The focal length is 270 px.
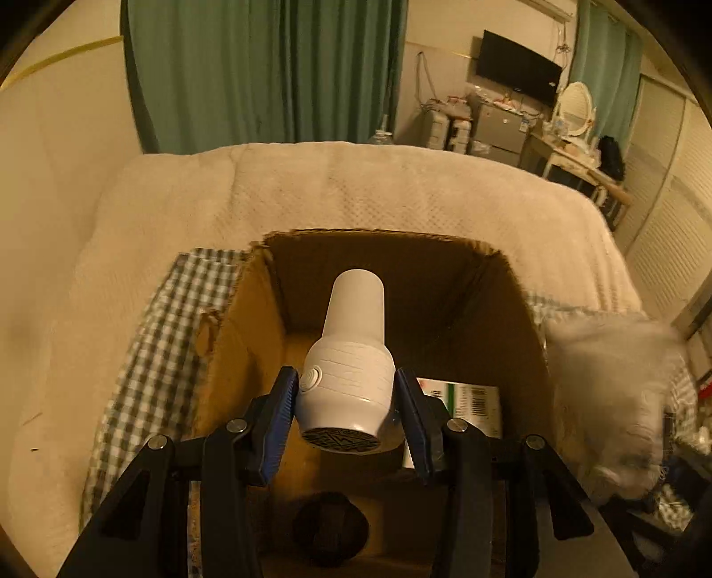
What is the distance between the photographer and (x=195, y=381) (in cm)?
25.9

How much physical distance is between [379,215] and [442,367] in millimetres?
244

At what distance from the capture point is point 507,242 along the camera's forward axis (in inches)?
15.60

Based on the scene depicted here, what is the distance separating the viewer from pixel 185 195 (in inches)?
17.29

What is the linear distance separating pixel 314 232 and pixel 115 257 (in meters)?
0.401

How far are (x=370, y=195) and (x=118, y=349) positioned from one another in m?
0.446

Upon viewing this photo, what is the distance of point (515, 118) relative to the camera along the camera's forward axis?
127.8 centimetres

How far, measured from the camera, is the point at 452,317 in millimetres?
302

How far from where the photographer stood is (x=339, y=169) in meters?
0.465

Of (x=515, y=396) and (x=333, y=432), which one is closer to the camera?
(x=333, y=432)

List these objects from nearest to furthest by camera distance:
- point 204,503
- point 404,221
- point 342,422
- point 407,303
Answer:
point 204,503 → point 342,422 → point 407,303 → point 404,221

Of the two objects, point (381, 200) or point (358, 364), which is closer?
point (358, 364)

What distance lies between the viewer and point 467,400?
7.54 inches

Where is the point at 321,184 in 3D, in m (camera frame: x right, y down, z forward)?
(-0.040, -0.205, 0.439)

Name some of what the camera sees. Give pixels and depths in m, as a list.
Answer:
- open cardboard box [249,329]: 0.203 m
- barcode [479,402]: 0.190 m
- waffle-textured cream blanket [356,187]: 0.437 m

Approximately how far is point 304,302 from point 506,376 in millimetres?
210

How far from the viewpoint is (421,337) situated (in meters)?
0.321

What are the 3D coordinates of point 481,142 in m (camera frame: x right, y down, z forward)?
(0.926, -1.098, 1.449)
